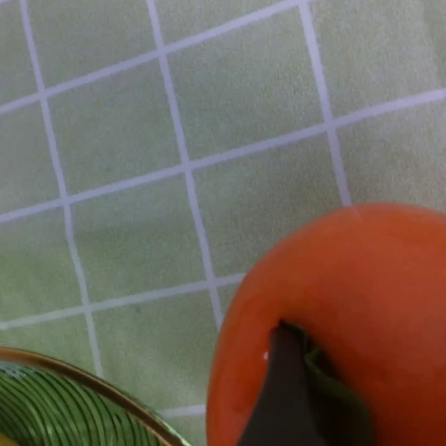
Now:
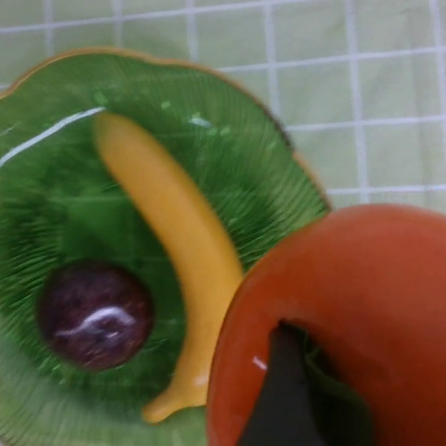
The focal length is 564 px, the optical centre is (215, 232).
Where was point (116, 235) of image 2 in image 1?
out of view
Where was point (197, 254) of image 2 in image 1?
out of view
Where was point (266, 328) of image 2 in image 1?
on the gripper
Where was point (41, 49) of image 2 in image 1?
out of view
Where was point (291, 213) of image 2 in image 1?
out of view
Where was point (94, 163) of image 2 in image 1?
out of view
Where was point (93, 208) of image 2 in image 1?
out of view
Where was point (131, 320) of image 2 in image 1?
out of view
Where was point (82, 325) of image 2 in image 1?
out of view
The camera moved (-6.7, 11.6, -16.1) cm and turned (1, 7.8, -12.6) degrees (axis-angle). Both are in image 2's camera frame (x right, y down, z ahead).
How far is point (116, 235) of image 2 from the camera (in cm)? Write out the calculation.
Match in image 1: out of view, so can't triangulate
Estimated depth ≈ 35.9 cm
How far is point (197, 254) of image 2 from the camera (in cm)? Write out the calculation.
Match in image 1: out of view, so can't triangulate
Estimated depth ≈ 30.7 cm
